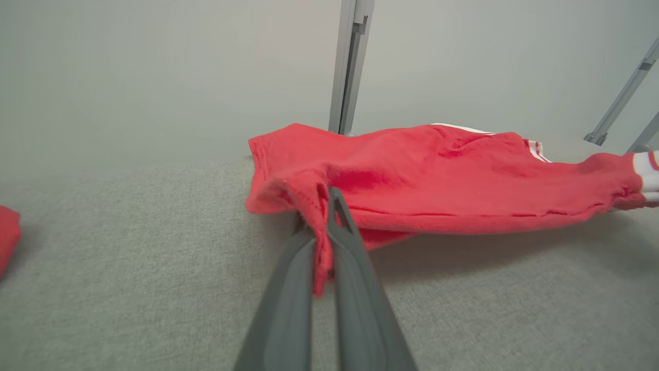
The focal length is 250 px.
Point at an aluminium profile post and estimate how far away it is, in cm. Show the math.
Location: (351, 62)
Edge pixels: (335, 63), (362, 68)
Apparent size = √((362 - 335)² + (68 - 63)²) = 27 px
Actual size ≈ 6.2 cm
Depth = focal length · actual size / apparent size = 250 · 6.2 / 27 = 57.4 cm
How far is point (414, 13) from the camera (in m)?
0.52
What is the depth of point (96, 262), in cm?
16.3
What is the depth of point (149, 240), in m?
0.18
